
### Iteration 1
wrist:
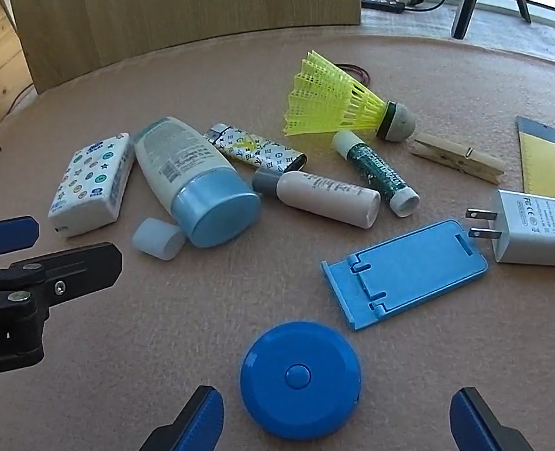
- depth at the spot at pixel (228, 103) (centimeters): 30.0

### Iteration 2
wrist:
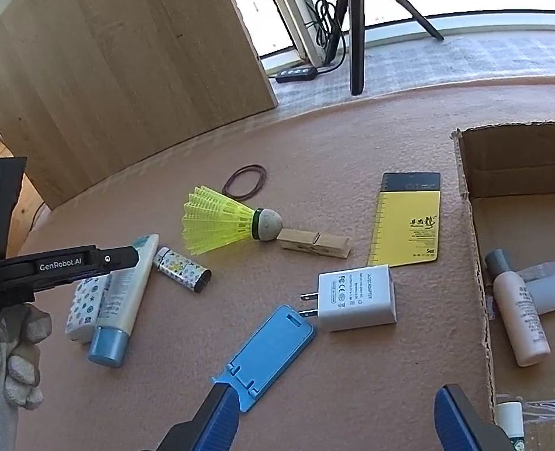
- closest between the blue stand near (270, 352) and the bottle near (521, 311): bottle

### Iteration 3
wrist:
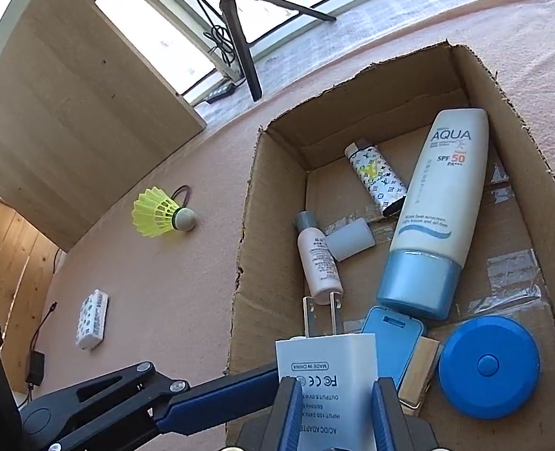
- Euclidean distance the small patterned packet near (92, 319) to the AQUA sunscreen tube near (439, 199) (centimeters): 45.7
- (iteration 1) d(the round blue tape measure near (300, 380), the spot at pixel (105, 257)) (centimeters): 9.6

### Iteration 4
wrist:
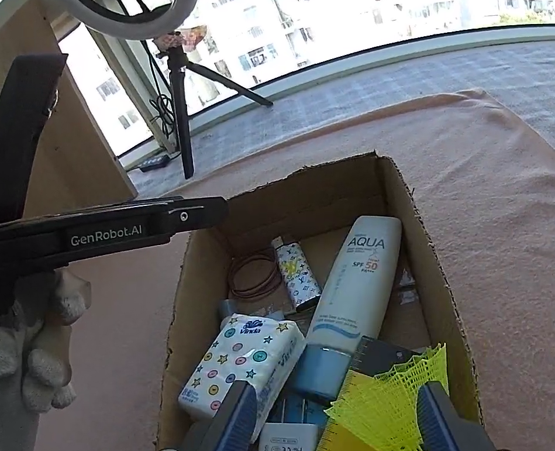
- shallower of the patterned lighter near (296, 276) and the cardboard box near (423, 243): cardboard box
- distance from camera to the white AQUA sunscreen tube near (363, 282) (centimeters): 22.9
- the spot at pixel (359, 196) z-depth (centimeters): 29.9
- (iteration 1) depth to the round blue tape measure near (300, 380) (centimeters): 13.2
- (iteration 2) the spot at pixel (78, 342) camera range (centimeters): 35.4

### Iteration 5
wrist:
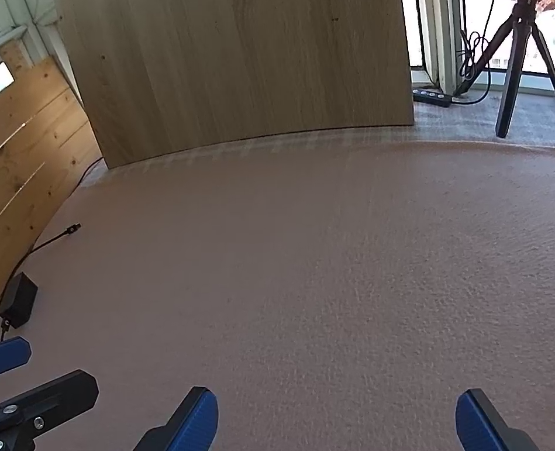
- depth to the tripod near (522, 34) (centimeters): 33.0
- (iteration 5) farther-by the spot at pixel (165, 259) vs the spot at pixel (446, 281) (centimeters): 13.0
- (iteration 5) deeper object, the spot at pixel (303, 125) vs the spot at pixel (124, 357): spot at pixel (303, 125)
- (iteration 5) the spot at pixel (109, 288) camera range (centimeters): 38.6
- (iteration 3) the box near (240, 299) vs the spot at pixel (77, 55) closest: box near (240, 299)
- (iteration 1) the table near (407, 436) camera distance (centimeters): 11.9
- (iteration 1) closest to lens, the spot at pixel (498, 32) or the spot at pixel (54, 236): spot at pixel (54, 236)
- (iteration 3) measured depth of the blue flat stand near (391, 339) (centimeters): 18.1
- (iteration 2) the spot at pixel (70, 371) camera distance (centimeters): 33.1
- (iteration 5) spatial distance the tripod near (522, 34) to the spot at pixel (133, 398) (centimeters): 57.8
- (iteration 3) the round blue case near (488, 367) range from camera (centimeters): 13.3
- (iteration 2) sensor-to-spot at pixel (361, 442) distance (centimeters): 17.4
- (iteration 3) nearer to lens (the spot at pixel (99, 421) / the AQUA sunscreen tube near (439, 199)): spot at pixel (99, 421)
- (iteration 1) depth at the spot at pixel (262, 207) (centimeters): 21.2
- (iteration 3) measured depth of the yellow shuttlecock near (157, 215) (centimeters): 41.5
